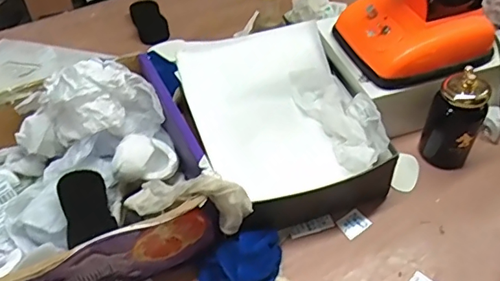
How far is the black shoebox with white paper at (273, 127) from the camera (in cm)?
81.2
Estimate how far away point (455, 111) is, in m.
0.742
